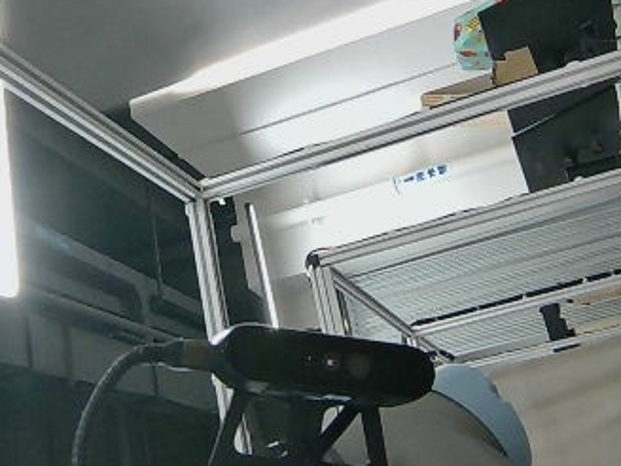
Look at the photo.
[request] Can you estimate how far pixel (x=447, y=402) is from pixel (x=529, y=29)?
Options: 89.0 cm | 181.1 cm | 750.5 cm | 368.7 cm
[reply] 181.1 cm
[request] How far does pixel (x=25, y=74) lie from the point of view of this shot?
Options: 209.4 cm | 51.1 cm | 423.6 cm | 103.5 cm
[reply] 103.5 cm
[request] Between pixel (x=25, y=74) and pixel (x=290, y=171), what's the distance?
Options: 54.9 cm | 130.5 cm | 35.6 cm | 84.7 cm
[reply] 54.9 cm
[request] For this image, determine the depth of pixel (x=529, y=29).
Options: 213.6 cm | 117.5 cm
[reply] 213.6 cm
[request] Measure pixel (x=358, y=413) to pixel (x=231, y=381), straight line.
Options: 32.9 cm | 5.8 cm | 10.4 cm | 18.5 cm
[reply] 5.8 cm
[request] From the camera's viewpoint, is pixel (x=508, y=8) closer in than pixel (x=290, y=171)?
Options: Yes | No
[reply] No
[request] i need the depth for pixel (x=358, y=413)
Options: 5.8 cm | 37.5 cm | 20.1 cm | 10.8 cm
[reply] 37.5 cm
